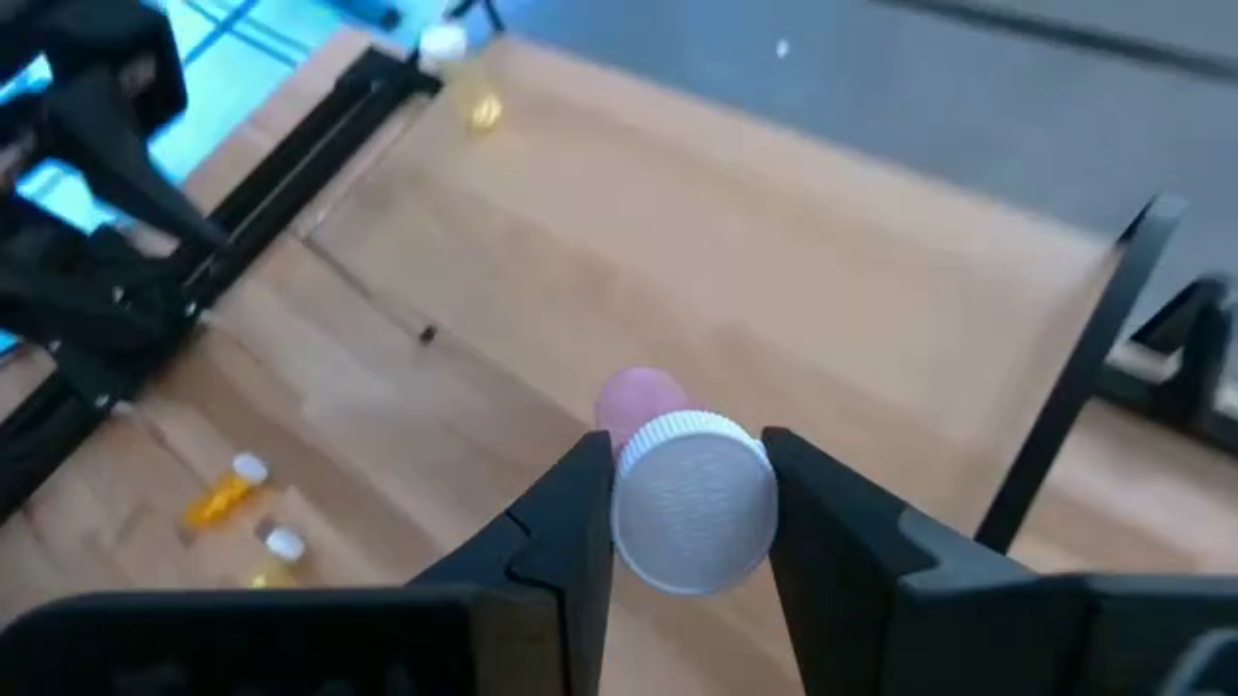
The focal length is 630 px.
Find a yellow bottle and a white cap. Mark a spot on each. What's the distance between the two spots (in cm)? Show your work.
Yellow bottle: pixel (242, 480), depth ≈ 49.9 cm
White cap: pixel (693, 503), depth ≈ 9.1 cm
Difference across the image ≈ 33.2 cm
Depth difference = 49.9 - 9.1 = 40.8 cm
Straight-line distance = √(difference across the image² + depth difference²) = √(33.2² + 40.8²) = 52.6 cm
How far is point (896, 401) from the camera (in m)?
0.274
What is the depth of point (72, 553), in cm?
51.6
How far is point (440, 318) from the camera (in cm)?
34.6
